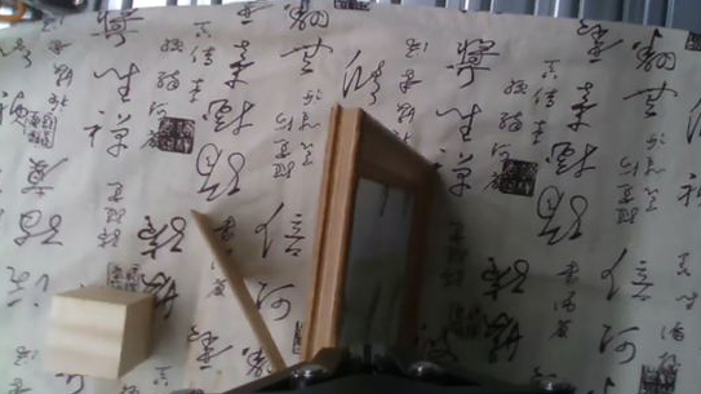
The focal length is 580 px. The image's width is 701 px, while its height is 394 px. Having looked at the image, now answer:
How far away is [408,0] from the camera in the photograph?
507 mm

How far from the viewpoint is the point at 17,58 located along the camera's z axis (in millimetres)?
513

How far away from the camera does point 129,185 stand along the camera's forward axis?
0.51 metres

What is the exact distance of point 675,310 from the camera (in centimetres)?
48.6

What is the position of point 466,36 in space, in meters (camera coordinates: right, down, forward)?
(0.099, -0.137, 0.494)

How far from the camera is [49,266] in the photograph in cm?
51.4

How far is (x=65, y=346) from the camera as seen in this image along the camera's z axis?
461 mm

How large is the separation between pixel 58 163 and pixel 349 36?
0.895 feet

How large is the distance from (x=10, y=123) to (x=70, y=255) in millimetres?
126

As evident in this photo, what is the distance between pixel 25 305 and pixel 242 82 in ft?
0.87

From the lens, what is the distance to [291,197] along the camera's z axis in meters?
0.51

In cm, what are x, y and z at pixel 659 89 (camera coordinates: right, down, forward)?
(26.4, -9.2, 48.9)

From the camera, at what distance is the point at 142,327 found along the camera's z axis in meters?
0.49

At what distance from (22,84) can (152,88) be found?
11.3 centimetres

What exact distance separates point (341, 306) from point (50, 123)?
0.38 m

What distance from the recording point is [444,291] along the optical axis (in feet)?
1.63

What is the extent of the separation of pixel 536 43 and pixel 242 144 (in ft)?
0.88

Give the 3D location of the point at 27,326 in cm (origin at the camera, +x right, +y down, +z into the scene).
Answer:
(-27.4, 11.0, 51.3)
